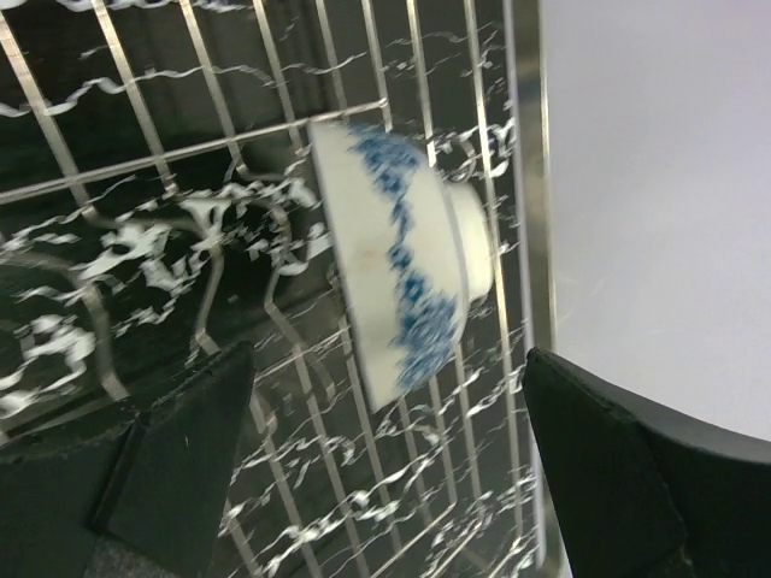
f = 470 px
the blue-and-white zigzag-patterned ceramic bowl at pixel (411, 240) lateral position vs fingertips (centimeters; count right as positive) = 0.8
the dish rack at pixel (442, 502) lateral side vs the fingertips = right
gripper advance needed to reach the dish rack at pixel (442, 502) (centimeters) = 4.3
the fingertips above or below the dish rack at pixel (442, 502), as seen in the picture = above
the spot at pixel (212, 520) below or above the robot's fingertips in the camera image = below
